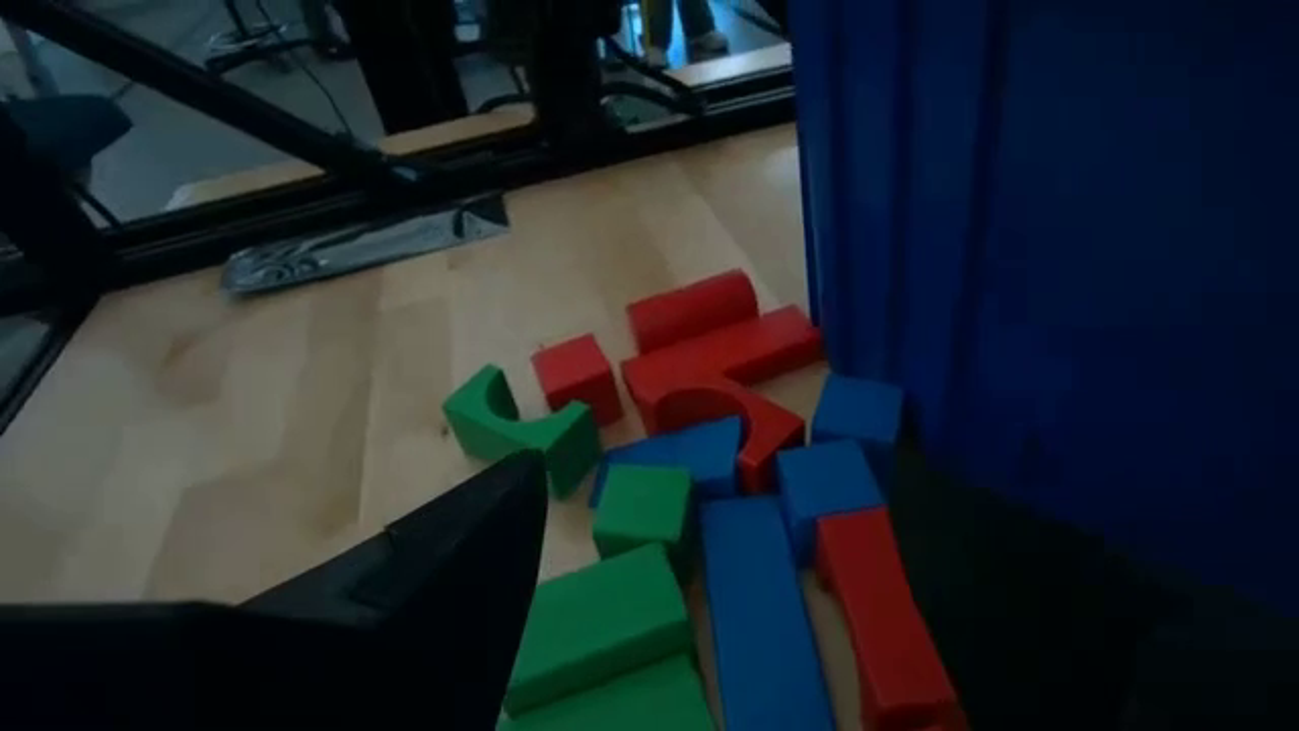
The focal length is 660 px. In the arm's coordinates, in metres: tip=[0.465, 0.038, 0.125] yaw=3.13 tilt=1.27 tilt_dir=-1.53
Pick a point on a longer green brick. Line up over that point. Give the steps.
Longer green brick: at (605, 618)
Going straight down, the gripper lands: below the picture
Offset right in the picture: about -0.040 m
Offset up in the picture: about 0.034 m
Picture right, in the arm's axes = (cos(yaw), sin(yaw)) = (cos(3.13), sin(3.13)) = (-1.000, 0.012)
Picture up, in the arm's axes = (-sin(yaw), cos(yaw)) = (-0.012, -1.000)
Move = offset right * picture right + offset up * picture up = -0.040 * (-1.000, 0.012) + 0.034 * (-0.012, -1.000) = (0.040, -0.034) m
New position = tip + move = (0.465, 0.038) + (0.040, -0.034) = (0.505, 0.004) m
Distance to move = sqrt(0.040^2 + (-0.034)^2) = 0.052 m
Lined up already (within 0.02 m)? 0.052 >= 0.02, so no
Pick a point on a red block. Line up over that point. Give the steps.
Red block: at (575, 372)
Going straight down, the gripper lands: below the picture
Offset right in the picture: about -0.061 m
Offset up in the picture: about 0.147 m
Picture right, in the arm's axes = (cos(yaw), sin(yaw)) = (cos(3.13), sin(3.13)) = (-1.000, 0.012)
Picture up, in the arm's axes = (-sin(yaw), cos(yaw)) = (-0.012, -1.000)
Move = offset right * picture right + offset up * picture up = -0.061 * (-1.000, 0.012) + 0.147 * (-0.012, -1.000) = (0.059, -0.148) m
New position = tip + move = (0.465, 0.038) + (0.059, -0.148) = (0.524, -0.110) m
Distance to move = sqrt(0.059^2 + (-0.148)^2) = 0.159 m
Lined up already (within 0.02 m)? 0.159 >= 0.02, so no
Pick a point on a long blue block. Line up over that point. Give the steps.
Long blue block: at (701, 447)
Going straight down, the gripper lands: below the picture
Offset right in the picture: about -0.009 m
Offset up in the picture: about 0.102 m
Picture right, in the arm's axes = (cos(yaw), sin(yaw)) = (cos(3.13), sin(3.13)) = (-1.000, 0.012)
Picture up, in the arm's axes = (-sin(yaw), cos(yaw)) = (-0.012, -1.000)
Move = offset right * picture right + offset up * picture up = -0.009 * (-1.000, 0.012) + 0.102 * (-0.012, -1.000) = (0.008, -0.102) m
New position = tip + move = (0.465, 0.038) + (0.008, -0.102) = (0.473, -0.064) m
Distance to move = sqrt(0.008^2 + (-0.102)^2) = 0.102 m
Lined up already (within 0.02 m)? 0.102 >= 0.02, so no
